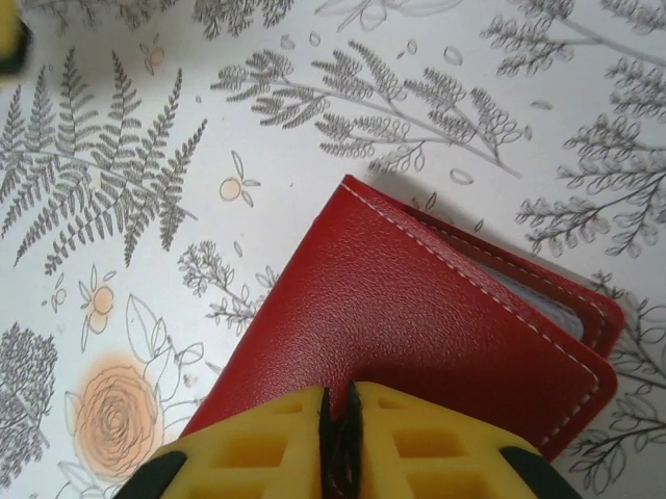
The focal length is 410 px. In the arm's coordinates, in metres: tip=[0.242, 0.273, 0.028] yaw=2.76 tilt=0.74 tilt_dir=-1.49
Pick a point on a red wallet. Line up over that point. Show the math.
Red wallet: at (391, 298)
Where the gripper would land: (345, 402)
Gap right in the image ≈ 0.012 m
Gap up in the image ≈ 0.023 m
Image right, in the arm's axes = (cos(yaw), sin(yaw)) = (cos(2.76), sin(2.76)) = (-0.928, 0.372)
Image up, in the arm's axes = (-sin(yaw), cos(yaw)) = (-0.372, -0.928)
Move = gap right × image right + gap up × image up = 0.012 × (-0.928, 0.372) + 0.023 × (-0.372, -0.928) = (-0.020, -0.017) m
Target = tip + move = (0.242, 0.273) + (-0.020, -0.017) = (0.222, 0.256) m
Distance to move = √((-0.020)² + (-0.017)²) = 0.026 m
Lined up before moving (within 0.02 m)? 0.026 ≥ 0.02, so no
